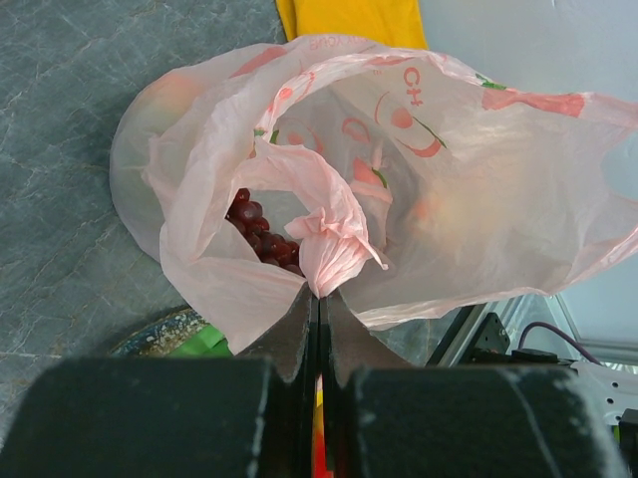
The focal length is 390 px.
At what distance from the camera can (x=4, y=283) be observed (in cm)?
27.4

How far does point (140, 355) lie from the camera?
0.31 metres

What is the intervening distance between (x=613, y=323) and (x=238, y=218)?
2.519 ft

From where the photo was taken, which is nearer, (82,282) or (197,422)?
(197,422)

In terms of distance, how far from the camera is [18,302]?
278 mm

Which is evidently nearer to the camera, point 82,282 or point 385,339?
point 82,282

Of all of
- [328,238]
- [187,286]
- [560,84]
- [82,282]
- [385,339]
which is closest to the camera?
[328,238]

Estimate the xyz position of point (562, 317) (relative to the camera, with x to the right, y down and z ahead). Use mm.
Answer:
(480, 155, 780)

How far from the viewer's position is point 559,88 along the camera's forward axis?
0.57m

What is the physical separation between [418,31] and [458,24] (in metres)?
0.07

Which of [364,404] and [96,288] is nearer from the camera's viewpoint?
[364,404]

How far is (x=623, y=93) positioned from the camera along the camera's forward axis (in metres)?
0.52

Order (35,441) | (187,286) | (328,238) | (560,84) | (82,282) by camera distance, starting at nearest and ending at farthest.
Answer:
(35,441) < (328,238) < (187,286) < (82,282) < (560,84)

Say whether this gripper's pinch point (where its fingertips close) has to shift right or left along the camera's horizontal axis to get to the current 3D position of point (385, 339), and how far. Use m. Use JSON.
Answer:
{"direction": "right", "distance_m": 0.077}

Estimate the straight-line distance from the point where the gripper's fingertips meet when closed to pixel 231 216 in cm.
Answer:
20.9

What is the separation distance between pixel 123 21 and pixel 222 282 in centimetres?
29.3

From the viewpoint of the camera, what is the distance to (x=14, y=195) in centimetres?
28.3

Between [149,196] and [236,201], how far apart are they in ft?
0.23

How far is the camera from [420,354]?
52.2 cm

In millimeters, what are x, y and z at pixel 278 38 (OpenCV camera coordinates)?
(-52, -229, 440)

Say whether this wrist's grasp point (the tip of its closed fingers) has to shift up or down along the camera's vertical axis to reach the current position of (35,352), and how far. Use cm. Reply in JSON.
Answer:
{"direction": "down", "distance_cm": 6.3}

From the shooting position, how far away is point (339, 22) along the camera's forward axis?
1.559 feet

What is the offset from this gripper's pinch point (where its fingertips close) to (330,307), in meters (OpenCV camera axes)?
(0.003, 0.001, -0.032)

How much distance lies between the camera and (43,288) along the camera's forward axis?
288mm

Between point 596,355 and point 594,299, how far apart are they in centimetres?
13.8

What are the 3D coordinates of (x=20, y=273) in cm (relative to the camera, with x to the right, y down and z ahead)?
(-22.1, 2.4, 28.0)

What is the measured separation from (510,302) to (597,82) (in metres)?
0.36
